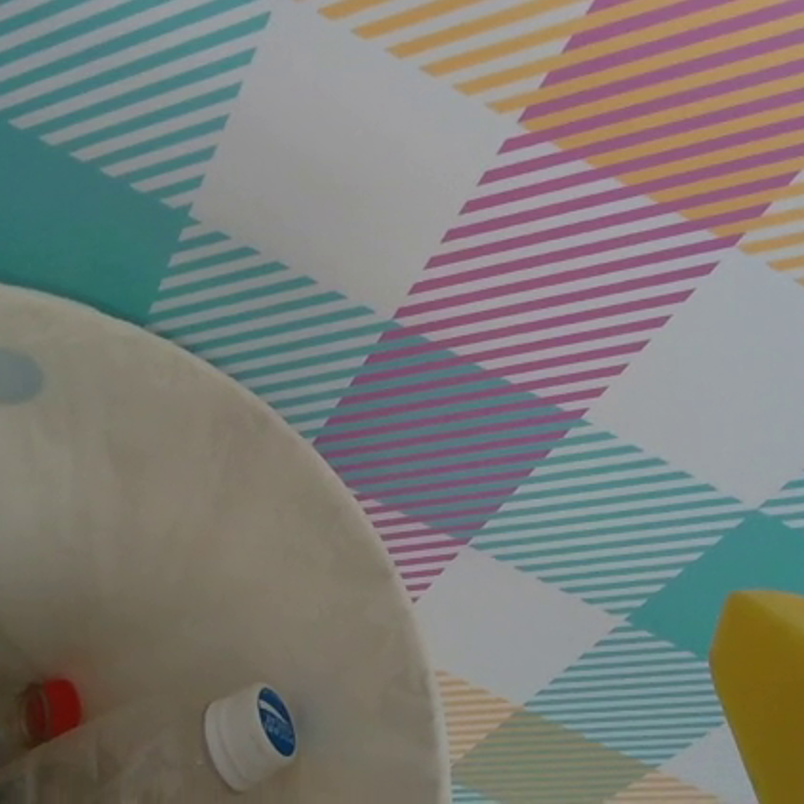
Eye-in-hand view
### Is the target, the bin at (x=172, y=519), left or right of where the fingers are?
left

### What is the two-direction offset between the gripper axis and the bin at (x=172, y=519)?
0.068 meters to the left, 0.131 meters down

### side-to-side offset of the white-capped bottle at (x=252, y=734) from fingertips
0.028 meters to the left

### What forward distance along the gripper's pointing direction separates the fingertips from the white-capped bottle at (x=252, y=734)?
0.107 meters

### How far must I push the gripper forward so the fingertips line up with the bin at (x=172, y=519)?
0.185 meters

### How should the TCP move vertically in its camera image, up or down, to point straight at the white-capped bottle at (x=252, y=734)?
down

